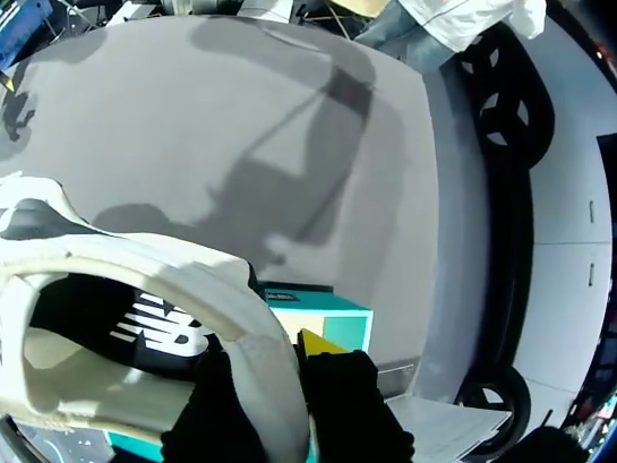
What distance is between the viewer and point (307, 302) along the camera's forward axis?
0.978 ft

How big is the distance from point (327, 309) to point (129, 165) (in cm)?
39.5

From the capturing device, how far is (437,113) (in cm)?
163.0

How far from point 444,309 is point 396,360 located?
52.48 inches

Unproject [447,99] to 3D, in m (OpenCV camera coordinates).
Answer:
(1.316, -1.253, 1.719)

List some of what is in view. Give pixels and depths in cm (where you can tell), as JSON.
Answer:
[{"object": "shoe", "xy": [112, 249]}, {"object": "shoebox", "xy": [332, 313], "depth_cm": 26.5}]

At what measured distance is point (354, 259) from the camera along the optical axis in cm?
43.6

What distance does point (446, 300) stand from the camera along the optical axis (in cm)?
149.7

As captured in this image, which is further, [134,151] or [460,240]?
[460,240]

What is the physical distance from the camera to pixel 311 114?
43.0 cm

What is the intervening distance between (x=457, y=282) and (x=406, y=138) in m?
1.504

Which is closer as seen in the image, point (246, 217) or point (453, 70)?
point (246, 217)

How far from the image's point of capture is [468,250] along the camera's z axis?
1.596 m

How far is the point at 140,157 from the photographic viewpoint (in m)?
0.328

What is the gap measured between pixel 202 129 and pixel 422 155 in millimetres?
485

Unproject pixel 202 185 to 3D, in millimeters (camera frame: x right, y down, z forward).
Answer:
(-173, -78, 361)

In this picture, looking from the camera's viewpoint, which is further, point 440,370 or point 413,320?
point 440,370

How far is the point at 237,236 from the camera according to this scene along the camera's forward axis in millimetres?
374
